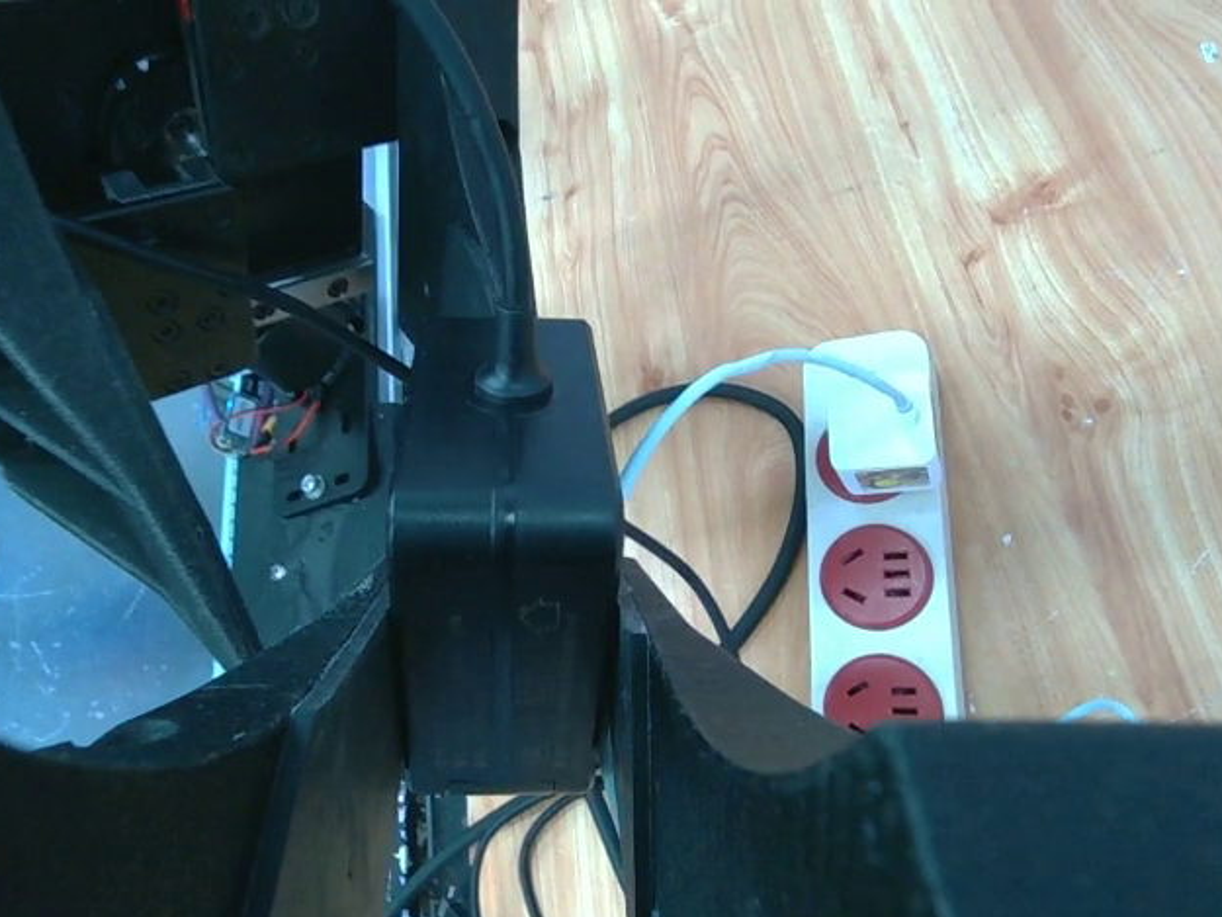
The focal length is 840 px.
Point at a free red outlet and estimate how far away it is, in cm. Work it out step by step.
Location: (880, 689)
Edge pixels: (823, 700), (933, 683)
Apparent size = √((933 − 823)² + (700 − 683)²) = 111 px
True size ≈ 3.5 cm
Distance from the camera = focal length × true size / apparent size = 840 × 3.5 / 111 = 26.5 cm
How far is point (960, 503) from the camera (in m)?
0.310
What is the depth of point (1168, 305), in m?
0.297
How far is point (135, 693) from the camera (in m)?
0.497
